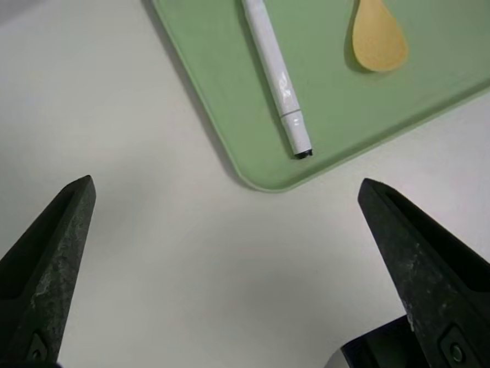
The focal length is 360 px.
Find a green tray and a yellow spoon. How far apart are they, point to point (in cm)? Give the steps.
Green tray: pixel (478, 39), depth ~ 28.5 cm
Yellow spoon: pixel (380, 44), depth ~ 28.1 cm
Gap across the image ~ 8.2 cm
Depth gap = 28.5 - 28.1 = 0.4 cm
Total distance = sqrt(gap across the image**2 + depth gap**2) = sqrt(8.2**2 + 0.4**2) = 8.2 cm
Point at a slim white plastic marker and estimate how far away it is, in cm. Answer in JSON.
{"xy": [267, 40], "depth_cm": 27.5}
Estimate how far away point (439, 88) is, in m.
0.286
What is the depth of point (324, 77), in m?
0.288
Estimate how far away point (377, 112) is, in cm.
28.8
